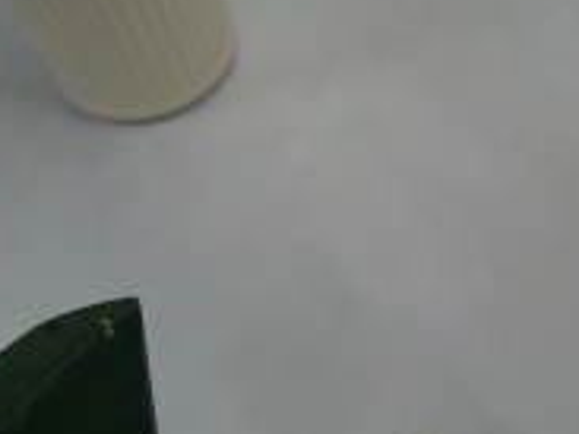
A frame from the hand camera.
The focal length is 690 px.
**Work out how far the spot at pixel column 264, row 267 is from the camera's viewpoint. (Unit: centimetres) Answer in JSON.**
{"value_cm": 19}

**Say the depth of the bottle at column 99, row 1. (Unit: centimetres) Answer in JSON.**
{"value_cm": 20}

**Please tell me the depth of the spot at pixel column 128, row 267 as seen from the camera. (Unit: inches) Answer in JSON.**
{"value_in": 8}

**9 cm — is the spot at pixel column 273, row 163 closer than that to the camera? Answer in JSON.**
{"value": false}

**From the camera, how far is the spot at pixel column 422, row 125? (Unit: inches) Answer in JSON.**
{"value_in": 8}

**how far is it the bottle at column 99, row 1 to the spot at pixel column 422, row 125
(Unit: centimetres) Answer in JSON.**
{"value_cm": 9}

